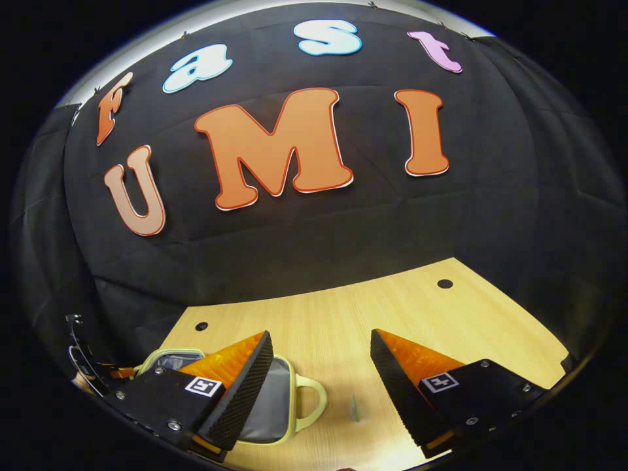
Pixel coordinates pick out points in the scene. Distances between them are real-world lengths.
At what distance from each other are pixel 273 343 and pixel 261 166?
20.14 inches

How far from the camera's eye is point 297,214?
54.0 centimetres

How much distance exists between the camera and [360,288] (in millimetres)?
656

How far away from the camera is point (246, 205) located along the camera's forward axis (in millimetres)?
514

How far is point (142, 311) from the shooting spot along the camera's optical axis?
60.3 centimetres

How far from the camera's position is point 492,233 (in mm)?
614

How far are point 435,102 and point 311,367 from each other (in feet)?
2.743

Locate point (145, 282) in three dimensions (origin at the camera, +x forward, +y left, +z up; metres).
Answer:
(0.609, 0.660, -0.203)

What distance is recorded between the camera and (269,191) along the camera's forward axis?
501 millimetres

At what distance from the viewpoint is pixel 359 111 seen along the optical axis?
417mm

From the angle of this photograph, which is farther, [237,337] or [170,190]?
[237,337]

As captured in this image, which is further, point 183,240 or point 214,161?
point 183,240

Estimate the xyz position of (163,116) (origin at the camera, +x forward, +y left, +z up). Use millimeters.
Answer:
(358, 399, 365)

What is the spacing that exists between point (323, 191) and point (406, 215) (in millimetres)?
255

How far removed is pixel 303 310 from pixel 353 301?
0.154 meters

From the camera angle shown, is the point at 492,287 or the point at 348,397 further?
the point at 492,287

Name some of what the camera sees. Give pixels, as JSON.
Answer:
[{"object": "suitcase", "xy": [278, 409]}]

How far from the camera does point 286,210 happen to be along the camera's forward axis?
20.96 inches
